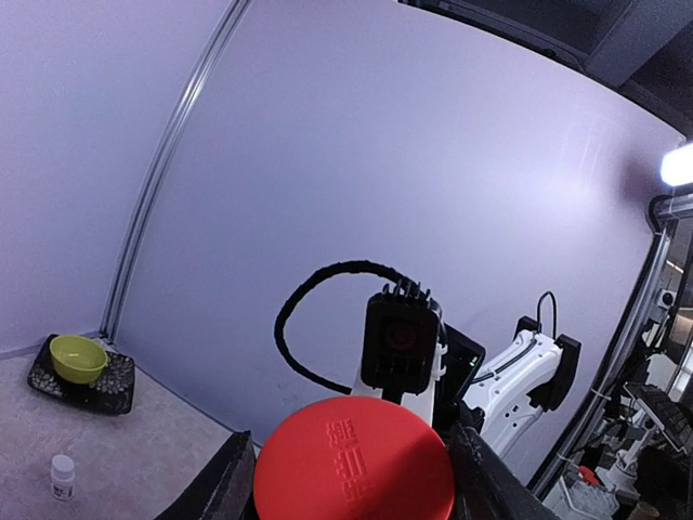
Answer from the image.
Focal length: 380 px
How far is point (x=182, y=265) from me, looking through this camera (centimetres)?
77
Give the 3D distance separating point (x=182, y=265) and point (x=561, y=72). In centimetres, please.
88
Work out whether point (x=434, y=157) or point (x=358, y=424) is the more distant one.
point (x=434, y=157)
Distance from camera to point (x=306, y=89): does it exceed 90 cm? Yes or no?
no
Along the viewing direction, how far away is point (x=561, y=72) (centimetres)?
62
